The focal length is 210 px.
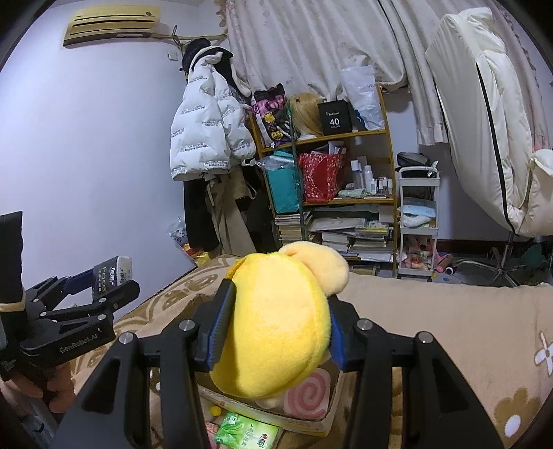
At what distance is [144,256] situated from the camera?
3.792ft

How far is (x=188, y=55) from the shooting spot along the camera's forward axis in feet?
3.300

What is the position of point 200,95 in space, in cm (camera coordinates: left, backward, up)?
(38.1, -87.8, 68.0)

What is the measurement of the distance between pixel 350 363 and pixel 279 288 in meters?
0.048

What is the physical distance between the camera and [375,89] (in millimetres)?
737

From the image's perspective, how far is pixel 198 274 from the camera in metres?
0.663

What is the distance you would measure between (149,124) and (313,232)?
4.190 feet

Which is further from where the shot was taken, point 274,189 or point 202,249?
point 202,249

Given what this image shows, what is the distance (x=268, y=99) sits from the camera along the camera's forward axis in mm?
951

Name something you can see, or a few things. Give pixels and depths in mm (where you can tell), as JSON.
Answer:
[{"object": "plush", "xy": [277, 328], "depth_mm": 83}, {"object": "box", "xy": [275, 418]}]

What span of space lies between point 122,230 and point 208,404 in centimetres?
119.3

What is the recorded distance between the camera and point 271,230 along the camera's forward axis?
1325 millimetres

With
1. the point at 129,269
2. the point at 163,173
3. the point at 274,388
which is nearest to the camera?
the point at 274,388

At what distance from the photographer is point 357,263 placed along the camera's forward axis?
3.722 feet

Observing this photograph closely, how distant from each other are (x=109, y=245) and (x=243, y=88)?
4.165ft

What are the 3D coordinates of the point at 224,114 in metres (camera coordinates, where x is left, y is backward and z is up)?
(0.261, -0.965, 0.592)

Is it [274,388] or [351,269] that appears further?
[351,269]

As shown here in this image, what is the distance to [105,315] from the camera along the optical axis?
109 mm
